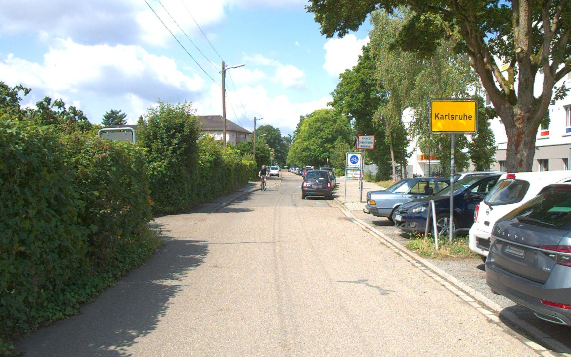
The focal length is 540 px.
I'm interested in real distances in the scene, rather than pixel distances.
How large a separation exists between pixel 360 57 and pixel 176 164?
121 ft

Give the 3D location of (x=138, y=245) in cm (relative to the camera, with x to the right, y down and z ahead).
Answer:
(-250, 109, 917)

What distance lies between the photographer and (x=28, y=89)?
12.5 metres

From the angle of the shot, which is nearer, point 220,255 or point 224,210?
point 220,255

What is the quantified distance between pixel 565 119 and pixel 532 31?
1096 inches

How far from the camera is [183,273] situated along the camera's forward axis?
796 cm

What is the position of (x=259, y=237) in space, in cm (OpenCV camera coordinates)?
(-60, 129, 1235)

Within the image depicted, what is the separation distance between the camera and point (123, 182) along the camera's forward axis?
881 centimetres

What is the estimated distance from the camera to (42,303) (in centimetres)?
542

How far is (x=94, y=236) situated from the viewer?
23.2 feet

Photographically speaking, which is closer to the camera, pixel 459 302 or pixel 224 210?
pixel 459 302

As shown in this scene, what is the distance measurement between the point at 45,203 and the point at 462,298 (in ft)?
16.2

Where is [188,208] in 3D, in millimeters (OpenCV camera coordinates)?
(-3529, 1052, 19512)

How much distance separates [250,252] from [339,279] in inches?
108

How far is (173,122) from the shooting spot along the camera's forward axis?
17.9 m

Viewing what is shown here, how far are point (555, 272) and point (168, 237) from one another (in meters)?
8.91

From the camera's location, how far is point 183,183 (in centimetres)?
1851

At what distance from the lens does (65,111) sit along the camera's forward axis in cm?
1245

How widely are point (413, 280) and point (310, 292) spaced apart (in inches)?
65.1

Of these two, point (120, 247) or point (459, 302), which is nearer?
point (459, 302)

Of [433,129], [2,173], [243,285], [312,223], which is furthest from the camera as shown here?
[312,223]

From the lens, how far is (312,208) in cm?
2107

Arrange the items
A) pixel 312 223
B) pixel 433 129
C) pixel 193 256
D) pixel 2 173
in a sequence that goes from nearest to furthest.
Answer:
1. pixel 2 173
2. pixel 193 256
3. pixel 433 129
4. pixel 312 223
